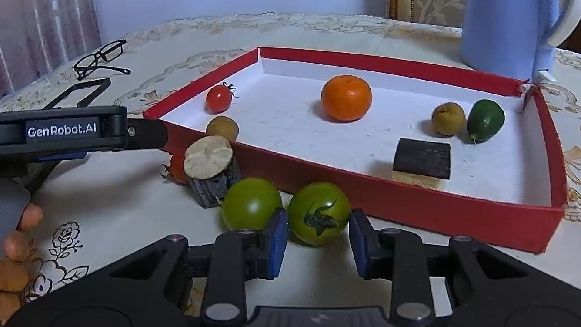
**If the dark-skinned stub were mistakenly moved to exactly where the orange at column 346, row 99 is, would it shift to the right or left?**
right

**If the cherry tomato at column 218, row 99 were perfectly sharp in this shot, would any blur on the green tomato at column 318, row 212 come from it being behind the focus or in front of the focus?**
in front of the focus

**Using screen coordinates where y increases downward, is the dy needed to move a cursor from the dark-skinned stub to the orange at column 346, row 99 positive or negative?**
negative

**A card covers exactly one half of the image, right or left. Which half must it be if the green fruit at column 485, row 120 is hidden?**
right

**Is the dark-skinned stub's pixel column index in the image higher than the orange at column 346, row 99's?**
no

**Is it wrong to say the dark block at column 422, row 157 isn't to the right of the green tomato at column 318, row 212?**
yes

